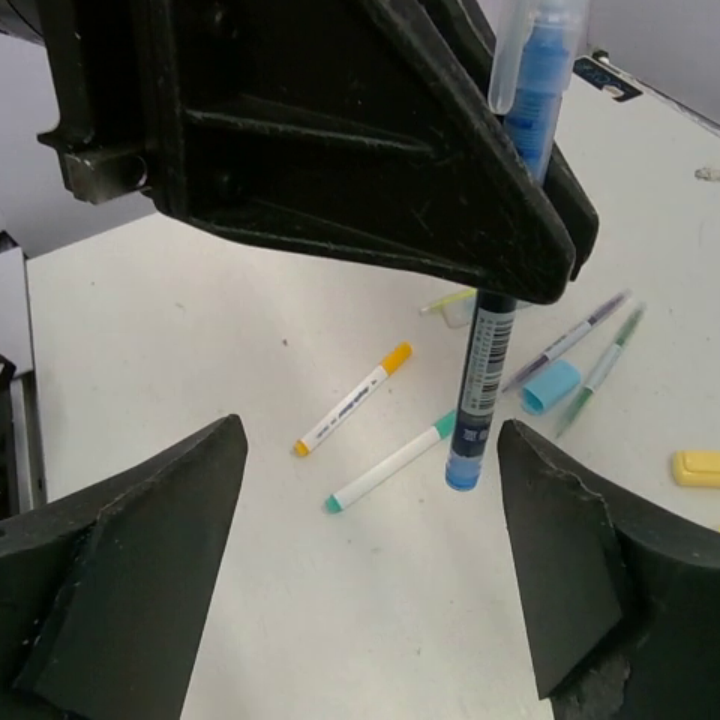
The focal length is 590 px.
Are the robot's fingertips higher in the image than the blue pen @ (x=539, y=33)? No.
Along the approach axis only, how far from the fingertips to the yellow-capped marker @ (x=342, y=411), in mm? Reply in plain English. Approximately 174 mm.
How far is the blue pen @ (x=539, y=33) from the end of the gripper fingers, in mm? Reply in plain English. Estimated at 94 mm.
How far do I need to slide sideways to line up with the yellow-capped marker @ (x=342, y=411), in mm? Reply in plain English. It comes to 34 mm left.
